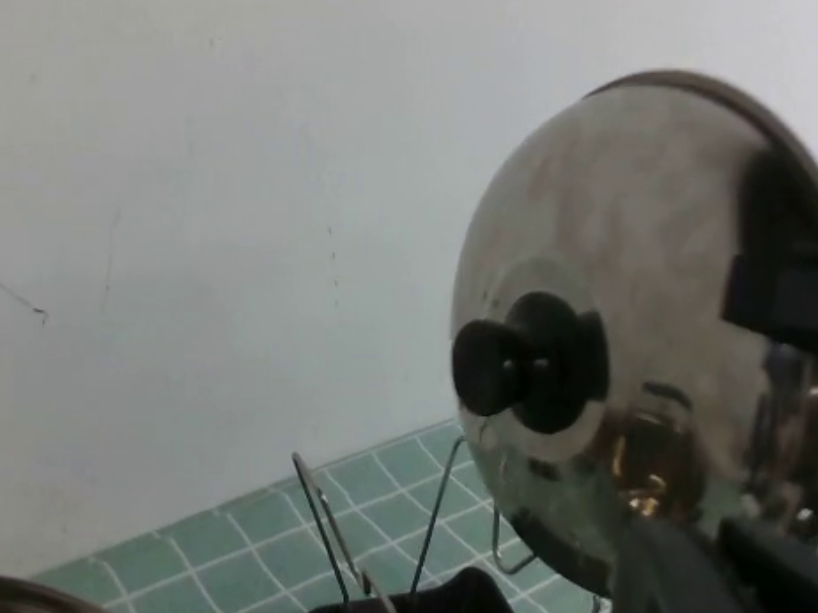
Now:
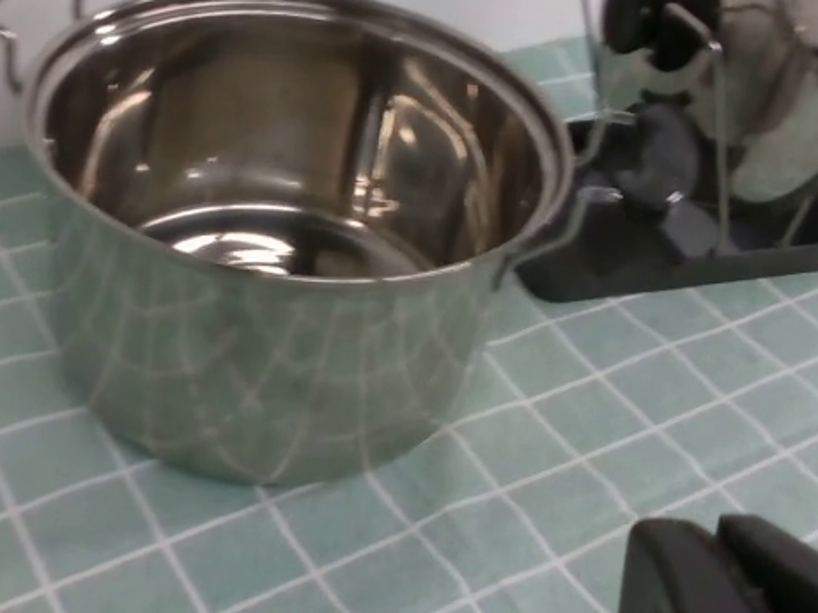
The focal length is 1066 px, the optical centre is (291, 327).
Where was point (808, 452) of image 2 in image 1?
out of view
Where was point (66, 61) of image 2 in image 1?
out of view
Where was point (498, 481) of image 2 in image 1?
out of view
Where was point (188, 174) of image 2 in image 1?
out of view
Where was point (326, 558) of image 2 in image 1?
out of view
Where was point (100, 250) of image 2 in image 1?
out of view
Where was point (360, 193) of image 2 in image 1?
out of view
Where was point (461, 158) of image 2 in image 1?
out of view
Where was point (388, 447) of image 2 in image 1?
out of view
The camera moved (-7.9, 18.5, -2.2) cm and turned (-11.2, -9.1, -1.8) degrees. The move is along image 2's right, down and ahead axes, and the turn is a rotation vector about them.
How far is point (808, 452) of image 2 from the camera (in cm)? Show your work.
Same point in image 1: out of view, so can't triangulate
Estimated depth ≈ 49.9 cm
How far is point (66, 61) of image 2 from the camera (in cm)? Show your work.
Same point in image 1: out of view, so can't triangulate
Estimated depth ≈ 47.3 cm
